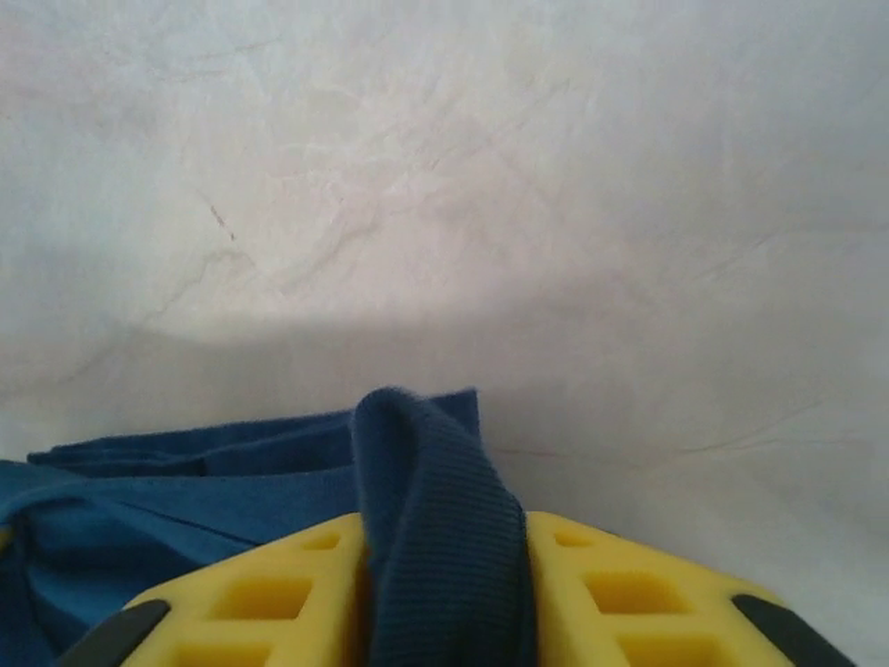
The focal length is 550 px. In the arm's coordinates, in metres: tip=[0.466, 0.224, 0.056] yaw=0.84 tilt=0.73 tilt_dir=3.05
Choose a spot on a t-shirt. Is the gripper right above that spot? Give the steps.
T-shirt: pixel (168, 502)
Going straight down, the gripper lands at: (529, 497)
Error right in the image ≈ -0.096 m
Error up in the image ≈ -0.004 m
Image right, in the arm's axes = (cos(yaw), sin(yaw)) = (cos(0.84), sin(0.84)) = (0.667, 0.745)
Image up, in the arm's axes = (-sin(yaw), cos(yaw)) = (-0.745, 0.667)
Move = error right · image right + error up · image up = -0.096 · (0.667, 0.745) + (-0.004) · (-0.745, 0.667) = (-0.061, -0.074) m
Goal = tip + move = (0.466, 0.224) + (-0.061, -0.074) = (0.405, 0.150) m
Distance to move = √((-0.061)² + (-0.074)²) = 0.096 m
Lined up (within 0.02 m)? 0.096 ≥ 0.02, so no
